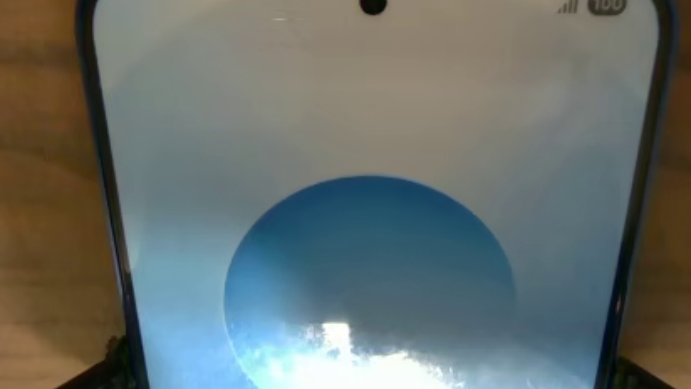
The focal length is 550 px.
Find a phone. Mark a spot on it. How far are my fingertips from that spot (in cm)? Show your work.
Where the fingertips would meet: at (364, 387), depth ≈ 9.5 cm
Phone: at (374, 116), depth ≈ 6.9 cm
Forward = object depth − fingertip depth = 6.9 − 9.5 = -2.6 cm
Right of the fingertips ≈ 0.2 cm
Down from the fingertips ≈ -4.4 cm
Straight-line distance = √(forward² + right² + down²) = √((-2.6)² + 0.2² + (-4.4)²) = 5.1 cm
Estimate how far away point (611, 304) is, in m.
0.08
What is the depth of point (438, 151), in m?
0.07
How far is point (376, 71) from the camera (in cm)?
6.7
